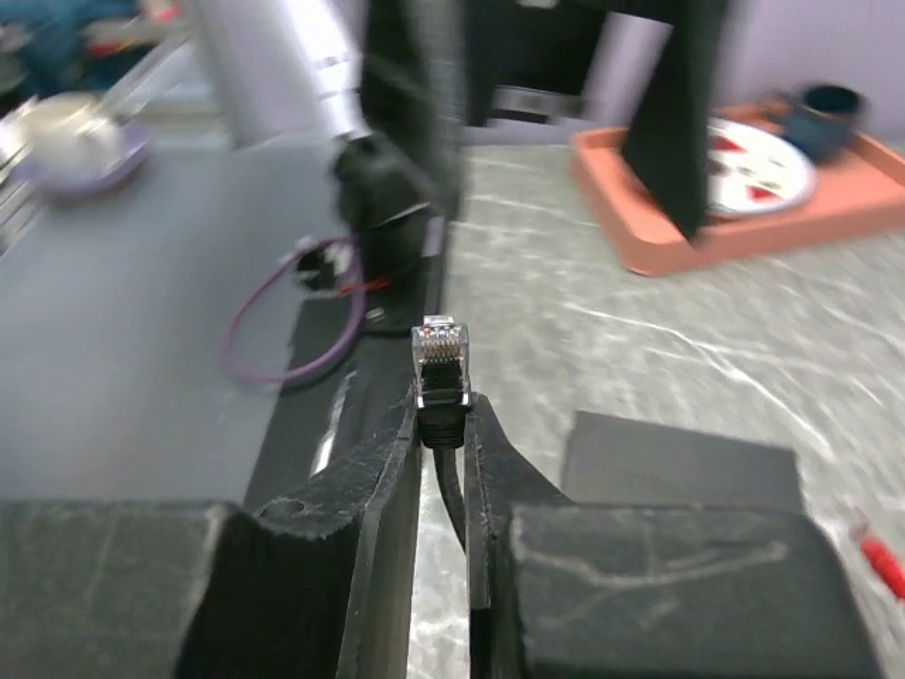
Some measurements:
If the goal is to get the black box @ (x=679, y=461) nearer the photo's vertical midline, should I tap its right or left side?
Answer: Right
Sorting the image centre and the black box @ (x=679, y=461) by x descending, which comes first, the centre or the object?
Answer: The object
